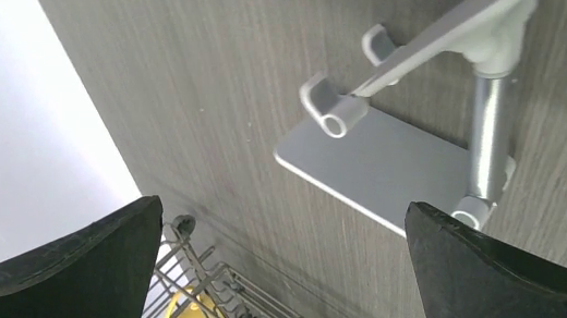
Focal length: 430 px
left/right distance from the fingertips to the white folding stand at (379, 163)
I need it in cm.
Right by 4.8 centimetres.
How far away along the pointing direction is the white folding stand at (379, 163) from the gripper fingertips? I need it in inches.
About 2.3 inches.
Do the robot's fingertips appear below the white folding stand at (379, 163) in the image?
Yes.
